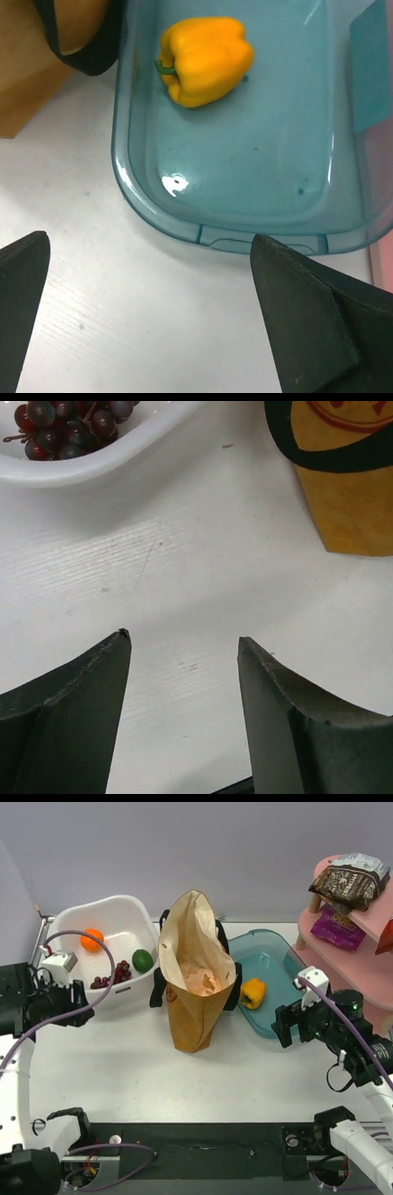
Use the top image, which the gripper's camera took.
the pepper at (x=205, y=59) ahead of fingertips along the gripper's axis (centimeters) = 21.4
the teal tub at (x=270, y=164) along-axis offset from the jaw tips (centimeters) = 18.2
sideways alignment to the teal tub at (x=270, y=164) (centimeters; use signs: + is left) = -12.3
